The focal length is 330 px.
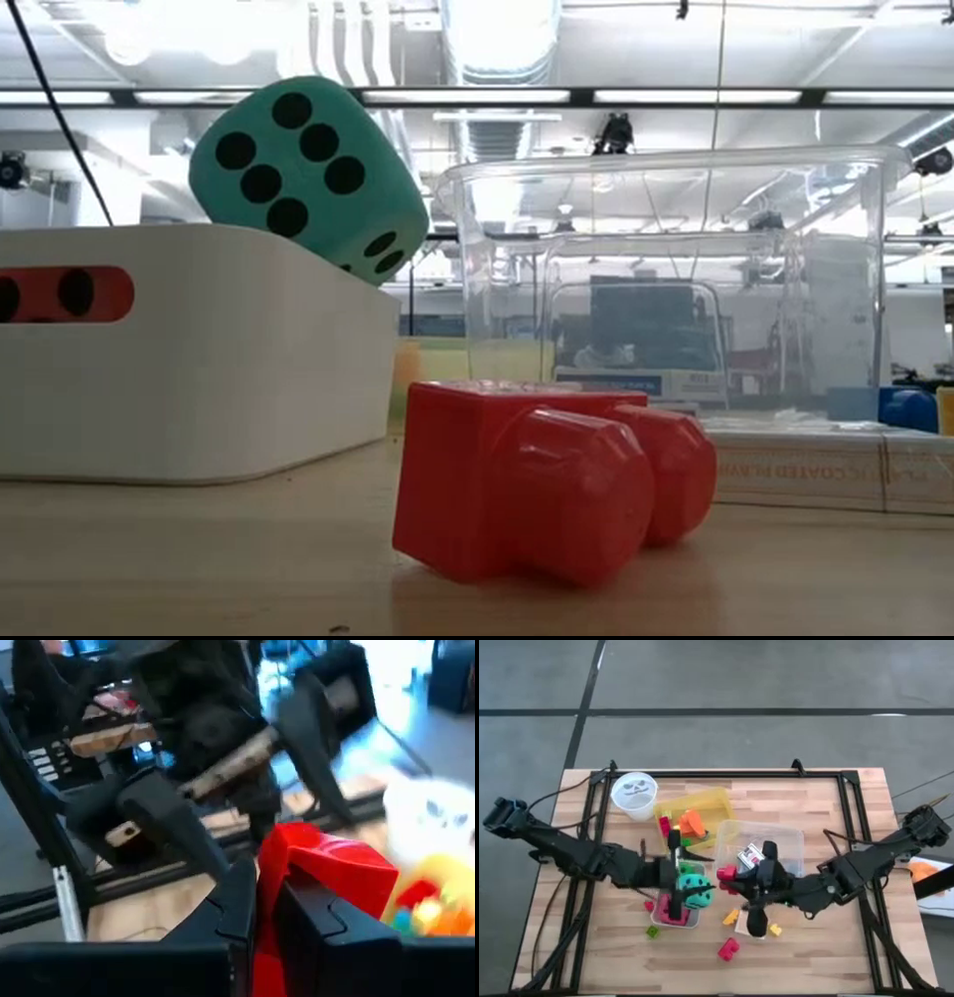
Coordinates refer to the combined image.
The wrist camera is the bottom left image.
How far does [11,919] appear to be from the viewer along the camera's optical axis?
603 millimetres

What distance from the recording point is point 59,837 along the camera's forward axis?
1.760ft

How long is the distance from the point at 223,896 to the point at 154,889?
22.99 inches

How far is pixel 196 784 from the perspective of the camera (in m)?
0.192

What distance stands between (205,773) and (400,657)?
4710 mm

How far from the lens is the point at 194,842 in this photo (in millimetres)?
162

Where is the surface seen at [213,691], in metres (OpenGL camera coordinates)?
(-0.013, 0.071, -0.186)

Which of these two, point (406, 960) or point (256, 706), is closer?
point (406, 960)

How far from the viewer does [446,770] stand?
2.430 metres

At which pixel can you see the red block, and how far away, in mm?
(325,875), 89 mm

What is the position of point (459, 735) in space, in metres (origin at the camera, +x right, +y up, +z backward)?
(1.909, 0.713, -2.853)

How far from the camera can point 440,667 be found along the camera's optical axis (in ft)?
10.443

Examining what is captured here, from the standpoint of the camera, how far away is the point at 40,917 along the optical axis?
0.606m

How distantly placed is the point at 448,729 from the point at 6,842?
386.0 cm

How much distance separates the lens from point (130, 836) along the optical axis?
19.1cm

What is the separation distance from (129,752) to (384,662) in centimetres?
382.2

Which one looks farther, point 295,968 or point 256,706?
point 256,706

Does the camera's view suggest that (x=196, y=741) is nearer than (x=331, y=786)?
No
